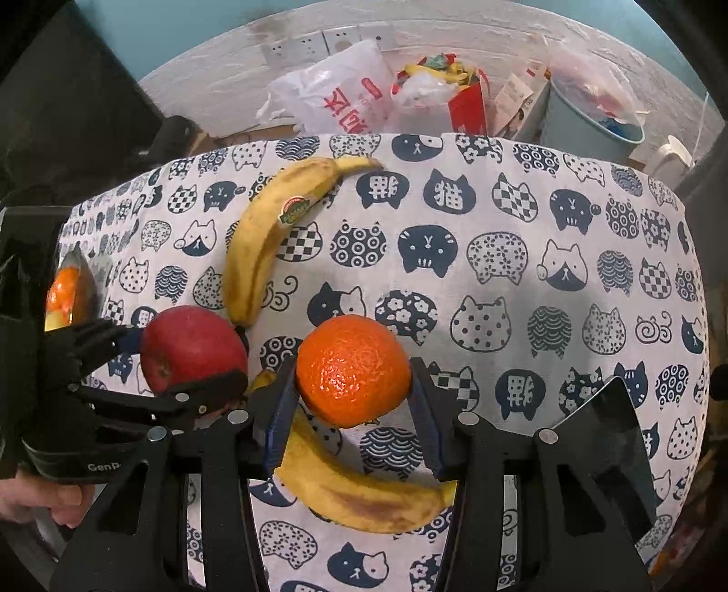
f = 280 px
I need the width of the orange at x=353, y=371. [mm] It's about 42 millimetres across.
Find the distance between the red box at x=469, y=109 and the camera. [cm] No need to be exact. It's roughly 41 centimetres from the lens.
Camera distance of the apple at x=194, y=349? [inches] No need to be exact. Its depth is about 6 inches.
